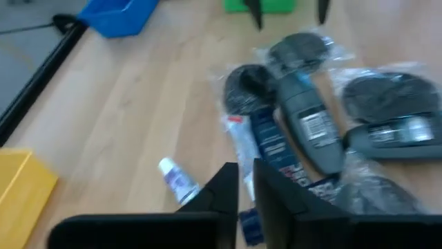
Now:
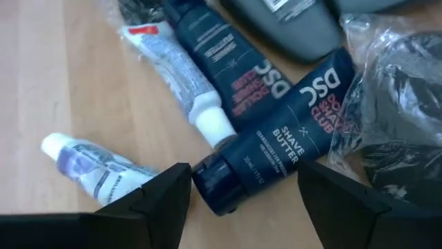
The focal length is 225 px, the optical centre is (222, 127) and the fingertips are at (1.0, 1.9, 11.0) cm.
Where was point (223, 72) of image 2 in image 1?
[272, 162]
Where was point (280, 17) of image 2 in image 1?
[312, 144]
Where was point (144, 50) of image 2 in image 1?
[233, 133]
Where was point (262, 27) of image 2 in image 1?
[302, 145]
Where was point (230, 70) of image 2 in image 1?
[277, 162]
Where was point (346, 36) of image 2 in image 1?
[345, 161]
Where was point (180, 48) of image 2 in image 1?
[253, 139]
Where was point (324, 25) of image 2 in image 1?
[337, 156]
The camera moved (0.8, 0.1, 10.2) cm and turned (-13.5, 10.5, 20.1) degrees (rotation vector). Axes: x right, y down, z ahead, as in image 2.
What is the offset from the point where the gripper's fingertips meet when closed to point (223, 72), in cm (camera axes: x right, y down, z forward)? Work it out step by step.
Match in image 1: (272, 162)
Lens distortion: small
With the camera's turn undone = (272, 162) rotated by (13.5, -10.5, -20.1) degrees = (230, 98)
Parallax in y = 98 - 72 = 26 px
Pixels from centre = 98 - 127 = -29 px
Depth = (focal length * move down - pixels from centre * move ahead) / parallax = (225 * 0.1 - (-29) * 10.2) / 26 = (22.5 - (-295.8)) / 26 = 318.3 / 26 = 12.2 cm
Right of the camera = (x - centre x) * depth / focal length = (223 - 222) * 12.2 / 225 = 0.1 cm
Down from the camera = (y - centre y) * depth / focal length = (72 - 127) * 12.2 / 225 = -3.0 cm
From the fingertips = (right, down, depth) - fingertips = (0.1, -3.0, 12.2) - (1.0, 1.9, 11.0) = (-0.9, -4.9, 1.2) cm
Between the fingers? no
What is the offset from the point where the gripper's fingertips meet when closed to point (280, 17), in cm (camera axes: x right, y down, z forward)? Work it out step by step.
Match in image 1: (312, 144)
Lens distortion: small
With the camera's turn undone = (312, 144) rotated by (13.5, -10.5, -20.1) degrees = (260, 68)
Parallax in y = 68 - 17 = 51 px
Pixels from centre = 68 - 127 = -59 px
Depth = (focal length * move down - pixels from centre * move ahead) / parallax = (225 * 0.1 - (-59) * 10.2) / 51 = (22.5 - (-601.8)) / 51 = 624.3 / 51 = 12.2 cm
Right of the camera = (x - centre x) * depth / focal length = (280 - 222) * 12.2 / 225 = 3.1 cm
Down from the camera = (y - centre y) * depth / focal length = (17 - 127) * 12.2 / 225 = -6.0 cm
From the fingertips = (right, down, depth) - fingertips = (3.1, -6.0, 12.2) - (1.0, 1.9, 11.0) = (2.1, -7.9, 1.2) cm
Between the fingers? no
